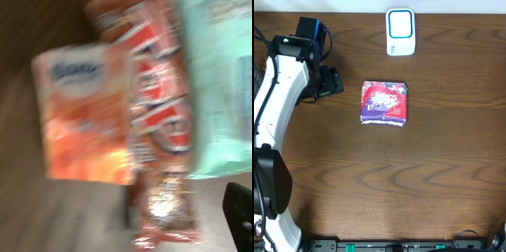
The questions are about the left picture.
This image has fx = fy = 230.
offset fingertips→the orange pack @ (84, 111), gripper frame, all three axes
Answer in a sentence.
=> It's 1.0 cm to the left, 2.5 cm up and 4.6 cm forward.
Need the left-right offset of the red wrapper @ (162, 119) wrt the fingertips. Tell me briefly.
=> Something like 3.6 cm to the right.
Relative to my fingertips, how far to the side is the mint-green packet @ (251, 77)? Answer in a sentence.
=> My estimate is 8.5 cm to the right.
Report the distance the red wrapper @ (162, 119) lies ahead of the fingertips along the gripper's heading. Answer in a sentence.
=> The red wrapper @ (162, 119) is 5.7 cm ahead.
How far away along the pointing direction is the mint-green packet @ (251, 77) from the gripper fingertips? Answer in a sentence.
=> It's 5.7 cm.
